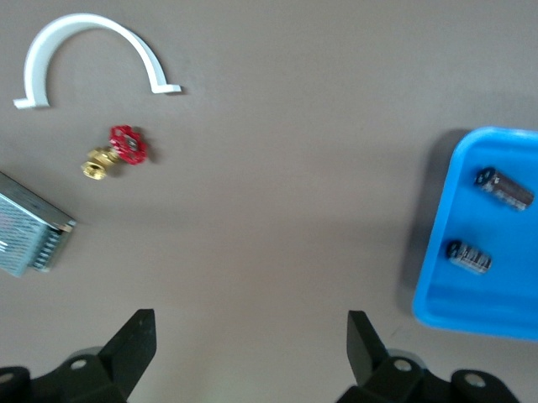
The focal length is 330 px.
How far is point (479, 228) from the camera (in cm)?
42.5
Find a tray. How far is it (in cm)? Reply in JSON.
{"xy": [496, 285], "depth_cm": 44.6}
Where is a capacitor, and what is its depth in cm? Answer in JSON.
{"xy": [503, 189], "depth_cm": 38.1}
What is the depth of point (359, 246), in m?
0.443
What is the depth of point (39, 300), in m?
0.492
